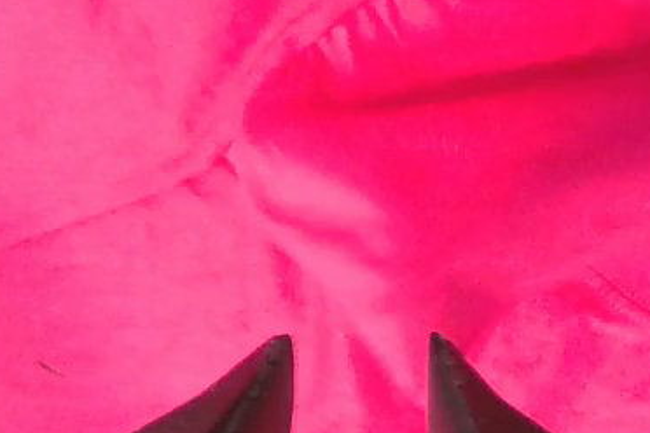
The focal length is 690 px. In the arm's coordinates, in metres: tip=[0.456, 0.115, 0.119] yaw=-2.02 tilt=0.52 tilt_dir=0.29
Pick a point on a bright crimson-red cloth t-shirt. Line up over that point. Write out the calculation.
Bright crimson-red cloth t-shirt: at (530, 105)
Spot straight below the gripper: (466, 201)
Offset right in the image ≈ 0.016 m
Offset up in the image ≈ 0.031 m
Image right, in the arm's axes = (cos(yaw), sin(yaw)) = (cos(-2.02), sin(-2.02)) = (-0.434, -0.901)
Image up, in the arm's axes = (-sin(yaw), cos(yaw)) = (0.901, -0.434)
Move = offset right · image right + offset up · image up = 0.016 · (-0.434, -0.901) + 0.031 · (0.901, -0.434) = (0.021, -0.028) m
New position = tip + move = (0.456, 0.115) + (0.021, -0.028) = (0.477, 0.087) m
Length of the move = √(0.021² + (-0.028)²) = 0.035 m
Lined up before moving (within 0.02 m)? 0.035 ≥ 0.02, so no
